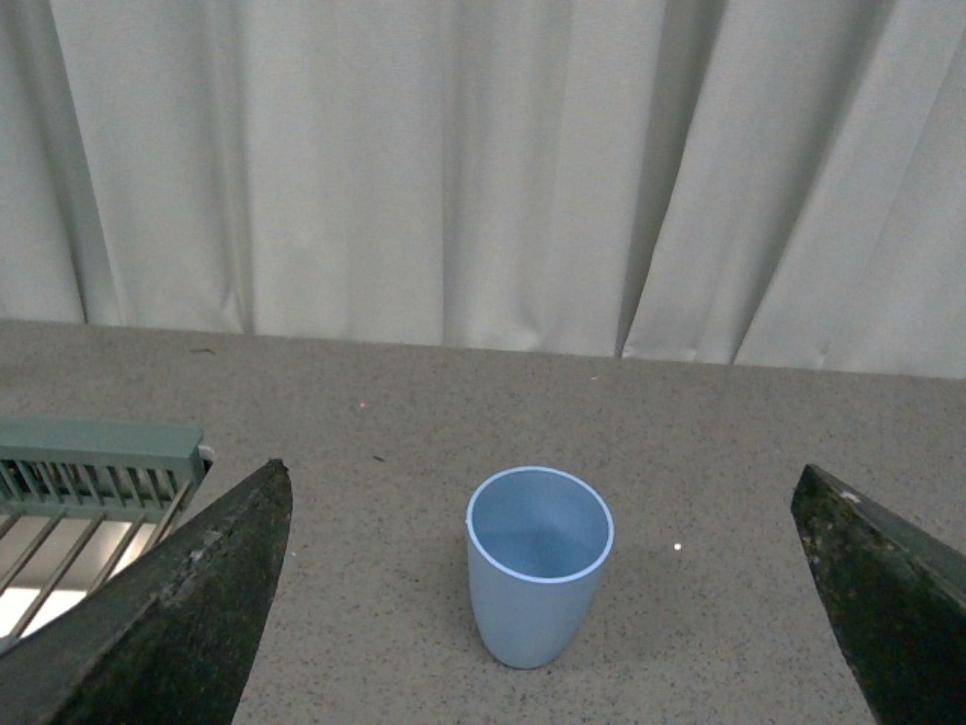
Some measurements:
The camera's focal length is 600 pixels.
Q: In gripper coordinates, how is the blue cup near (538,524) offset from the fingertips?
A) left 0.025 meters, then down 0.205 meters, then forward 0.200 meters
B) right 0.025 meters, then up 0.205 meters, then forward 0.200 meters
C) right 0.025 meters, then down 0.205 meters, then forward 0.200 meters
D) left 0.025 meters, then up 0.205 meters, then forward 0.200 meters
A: C)
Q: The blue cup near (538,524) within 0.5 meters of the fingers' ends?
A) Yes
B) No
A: A)
